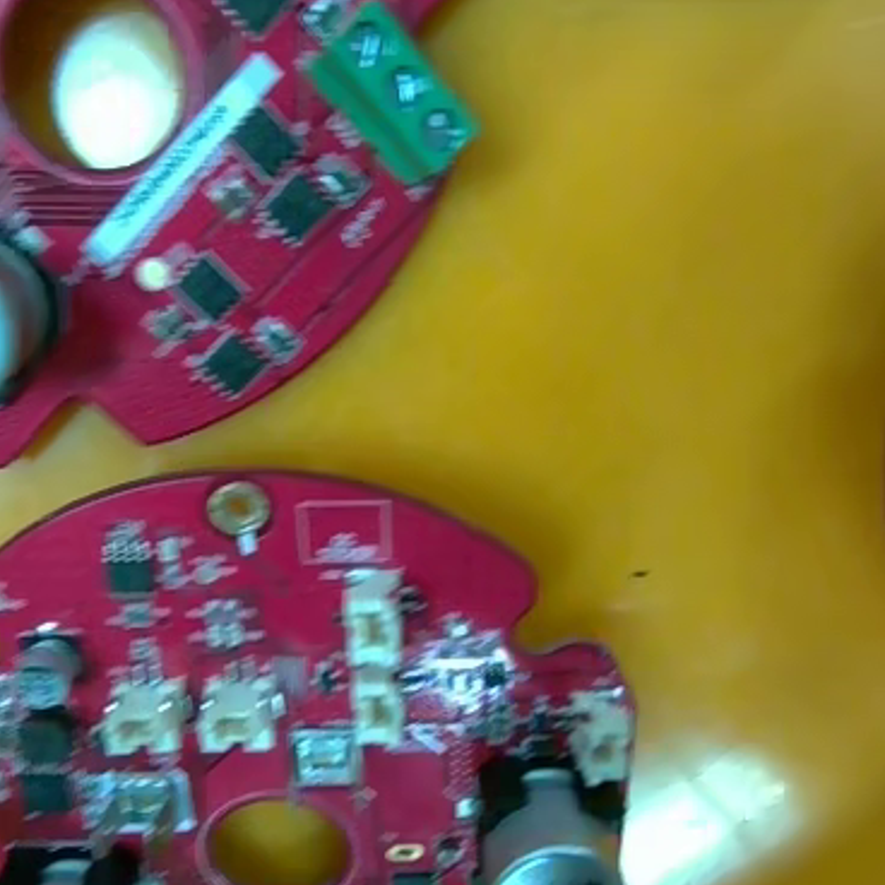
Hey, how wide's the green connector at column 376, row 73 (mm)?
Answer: 15 mm.
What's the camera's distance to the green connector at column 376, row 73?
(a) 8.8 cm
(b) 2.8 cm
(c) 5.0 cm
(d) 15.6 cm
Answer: a
